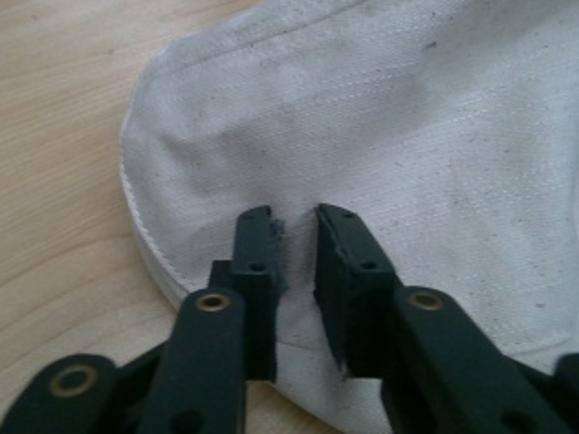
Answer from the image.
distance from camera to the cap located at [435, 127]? 11 cm
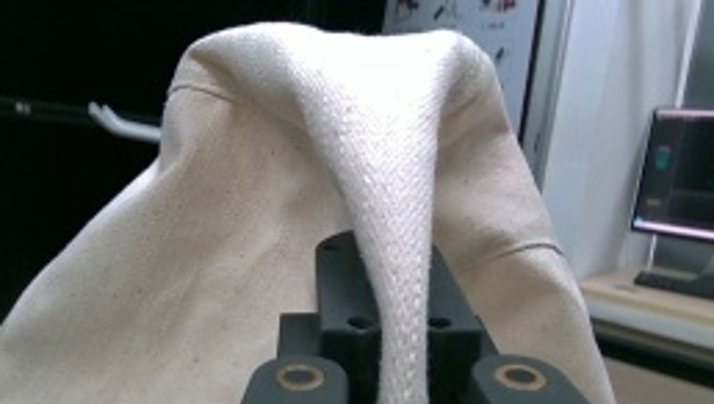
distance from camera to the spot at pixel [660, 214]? 176 cm
